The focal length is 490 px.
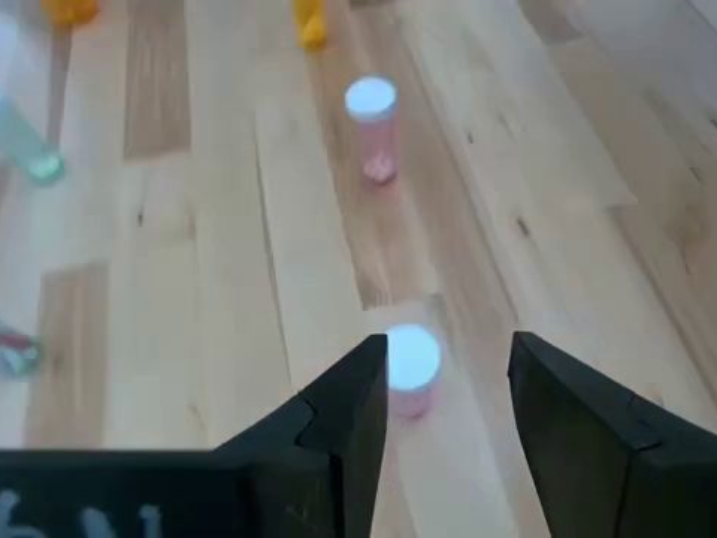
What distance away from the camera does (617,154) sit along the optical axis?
294 millimetres

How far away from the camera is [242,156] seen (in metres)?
0.33

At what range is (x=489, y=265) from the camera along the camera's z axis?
0.27 meters

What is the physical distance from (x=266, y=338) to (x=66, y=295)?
4.81 inches

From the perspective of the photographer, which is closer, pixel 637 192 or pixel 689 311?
pixel 689 311

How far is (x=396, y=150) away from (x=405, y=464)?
17.8cm

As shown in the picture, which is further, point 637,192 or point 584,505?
point 637,192

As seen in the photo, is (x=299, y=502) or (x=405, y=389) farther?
(x=405, y=389)

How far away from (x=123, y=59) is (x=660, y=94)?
15.67 inches

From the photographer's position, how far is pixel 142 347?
0.27 m

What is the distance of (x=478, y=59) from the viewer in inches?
13.77

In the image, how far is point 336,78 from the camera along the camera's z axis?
0.35 metres

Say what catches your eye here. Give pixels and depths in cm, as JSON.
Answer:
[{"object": "white cap", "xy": [411, 366], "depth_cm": 18.7}]

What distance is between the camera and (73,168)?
0.34 m

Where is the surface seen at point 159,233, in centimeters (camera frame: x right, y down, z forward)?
(-11.9, -2.1, 30.4)

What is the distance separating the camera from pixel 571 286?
255 millimetres

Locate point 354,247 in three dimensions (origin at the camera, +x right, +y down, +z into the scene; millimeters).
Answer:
(-1, -12, 283)

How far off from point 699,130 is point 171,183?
345 mm
